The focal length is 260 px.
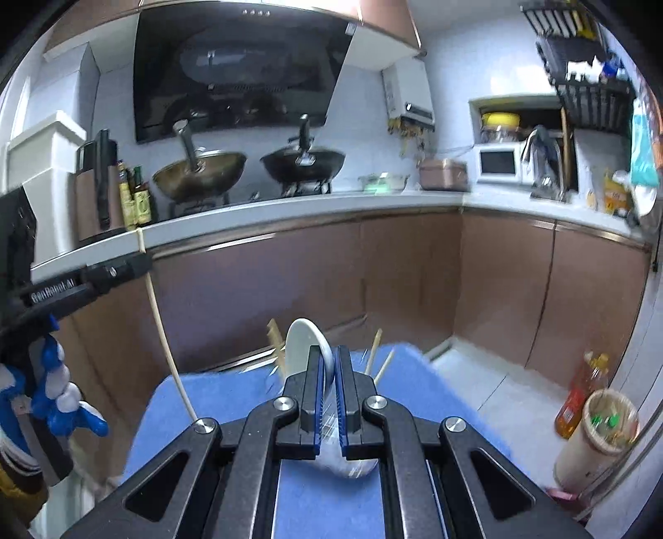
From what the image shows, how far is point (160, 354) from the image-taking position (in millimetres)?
515

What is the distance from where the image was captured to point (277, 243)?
0.61 meters

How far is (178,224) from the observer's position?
0.47m

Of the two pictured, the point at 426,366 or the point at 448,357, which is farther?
the point at 448,357

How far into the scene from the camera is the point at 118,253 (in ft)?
1.33

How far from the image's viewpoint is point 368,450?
6.6cm

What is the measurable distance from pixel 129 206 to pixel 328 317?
74.7 cm

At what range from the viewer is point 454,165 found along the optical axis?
48.61 inches

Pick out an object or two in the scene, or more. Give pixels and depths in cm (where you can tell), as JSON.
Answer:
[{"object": "glass cup", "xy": [348, 464]}, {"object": "tall container", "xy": [597, 440]}, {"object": "white ceramic spoon", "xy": [305, 344]}, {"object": "microwave", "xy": [497, 164], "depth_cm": 115.1}, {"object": "oil bottle", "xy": [580, 398]}]

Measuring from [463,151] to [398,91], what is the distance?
571 mm

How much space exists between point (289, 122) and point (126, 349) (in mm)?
1130

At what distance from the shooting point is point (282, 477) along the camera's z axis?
28.1cm

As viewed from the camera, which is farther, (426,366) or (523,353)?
(523,353)

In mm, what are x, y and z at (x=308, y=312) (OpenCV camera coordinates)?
(-53, 68, 713)

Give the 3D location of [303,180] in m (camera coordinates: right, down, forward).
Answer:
(-0.089, -0.391, 0.868)

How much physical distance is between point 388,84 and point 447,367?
169.1 cm

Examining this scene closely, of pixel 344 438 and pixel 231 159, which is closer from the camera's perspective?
pixel 344 438

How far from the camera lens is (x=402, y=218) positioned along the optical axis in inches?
31.85
